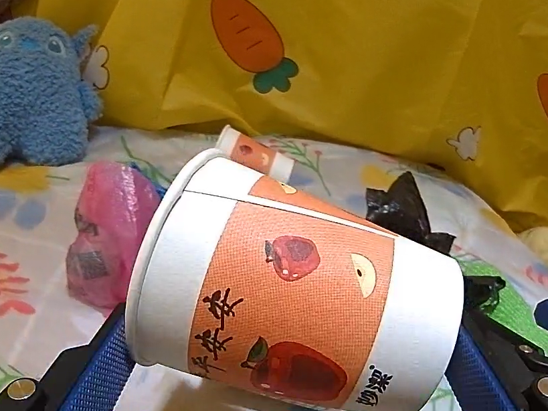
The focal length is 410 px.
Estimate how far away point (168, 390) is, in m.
0.21
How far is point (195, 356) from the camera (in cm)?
9.5
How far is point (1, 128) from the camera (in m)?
0.34
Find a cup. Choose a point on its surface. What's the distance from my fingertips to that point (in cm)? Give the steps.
Where the fingertips would meet: at (285, 305), depth ≈ 13.1 cm
Cup: at (291, 302), depth ≈ 9.2 cm
Forward = object depth - fingertip depth = 9.2 - 13.1 = -3.9 cm
Right of the fingertips ≈ 0.2 cm
Down from the fingertips ≈ -1.1 cm
Distance = √(forward² + right² + down²) = √((-3.9)² + 0.2² + (-1.1)²) = 4.1 cm
